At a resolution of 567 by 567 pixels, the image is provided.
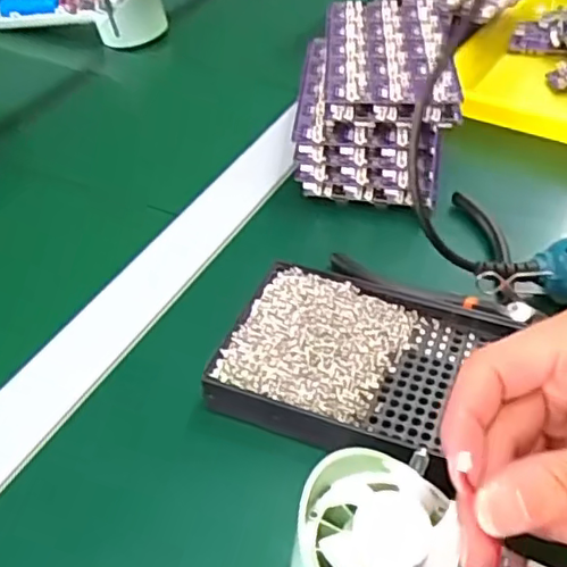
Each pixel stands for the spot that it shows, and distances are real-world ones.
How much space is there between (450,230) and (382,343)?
13.3cm

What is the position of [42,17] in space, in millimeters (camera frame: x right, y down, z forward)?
(-225, -248, 644)

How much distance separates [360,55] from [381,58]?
15mm

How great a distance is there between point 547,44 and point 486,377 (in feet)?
1.454

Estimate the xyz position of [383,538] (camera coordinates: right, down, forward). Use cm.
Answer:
(3.5, 8.8, 23.5)

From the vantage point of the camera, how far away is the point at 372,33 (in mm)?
467

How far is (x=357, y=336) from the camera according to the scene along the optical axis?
0.336 m

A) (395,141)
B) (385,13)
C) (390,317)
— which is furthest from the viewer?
(385,13)

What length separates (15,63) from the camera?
703mm

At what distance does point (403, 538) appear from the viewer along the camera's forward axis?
0.232 meters

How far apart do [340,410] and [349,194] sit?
170 millimetres

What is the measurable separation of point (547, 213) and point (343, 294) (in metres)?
0.320

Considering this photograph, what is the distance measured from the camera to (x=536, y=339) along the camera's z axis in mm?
238

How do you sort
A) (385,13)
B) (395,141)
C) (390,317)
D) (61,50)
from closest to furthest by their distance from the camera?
(390,317), (395,141), (385,13), (61,50)

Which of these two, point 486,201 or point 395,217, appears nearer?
point 395,217

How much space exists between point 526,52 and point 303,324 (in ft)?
1.255

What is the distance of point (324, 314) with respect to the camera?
0.343 m

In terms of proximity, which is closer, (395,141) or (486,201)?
(395,141)

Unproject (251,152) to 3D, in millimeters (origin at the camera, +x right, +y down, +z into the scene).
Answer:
(-22, -93, 486)

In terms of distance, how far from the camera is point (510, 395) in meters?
0.245

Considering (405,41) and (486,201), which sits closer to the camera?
(405,41)

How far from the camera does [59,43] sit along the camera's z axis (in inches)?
26.36

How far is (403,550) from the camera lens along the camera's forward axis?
230mm
